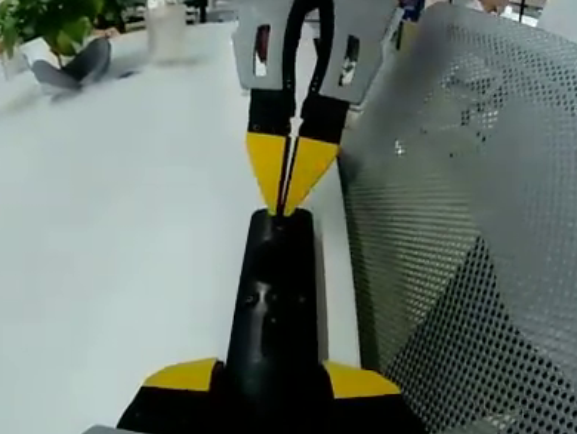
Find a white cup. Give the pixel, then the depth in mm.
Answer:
(167, 28), 476 mm

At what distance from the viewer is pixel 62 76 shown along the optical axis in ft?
1.317

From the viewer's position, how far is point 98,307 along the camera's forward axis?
0.480 ft

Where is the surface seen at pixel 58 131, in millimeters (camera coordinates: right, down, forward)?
(-308, -114, 325)

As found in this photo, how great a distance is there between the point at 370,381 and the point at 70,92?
653 millimetres

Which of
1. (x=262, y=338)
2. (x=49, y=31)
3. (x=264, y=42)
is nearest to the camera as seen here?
(x=262, y=338)

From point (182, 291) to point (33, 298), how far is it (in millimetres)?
103

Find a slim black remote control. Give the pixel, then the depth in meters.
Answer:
(274, 299), 0.133 meters

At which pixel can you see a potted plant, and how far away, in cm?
(52, 12), 36.7 cm

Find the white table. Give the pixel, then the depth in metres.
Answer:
(52, 270), 0.160 metres

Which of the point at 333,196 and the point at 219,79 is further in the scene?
the point at 219,79

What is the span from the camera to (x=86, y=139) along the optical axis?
0.978ft

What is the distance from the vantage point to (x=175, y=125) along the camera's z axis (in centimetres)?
32.1

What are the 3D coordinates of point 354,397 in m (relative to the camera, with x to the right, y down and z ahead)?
(0.020, 0.054, 0.081)

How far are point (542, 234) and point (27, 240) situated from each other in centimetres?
32.4

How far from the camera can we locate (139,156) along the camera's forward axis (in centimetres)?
26.9

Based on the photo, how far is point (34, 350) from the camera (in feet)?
0.384

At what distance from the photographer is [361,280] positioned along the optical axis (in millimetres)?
205

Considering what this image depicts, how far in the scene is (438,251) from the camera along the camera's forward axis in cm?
16.5

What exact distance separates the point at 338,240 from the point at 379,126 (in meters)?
0.112

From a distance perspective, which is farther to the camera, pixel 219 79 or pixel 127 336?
pixel 219 79
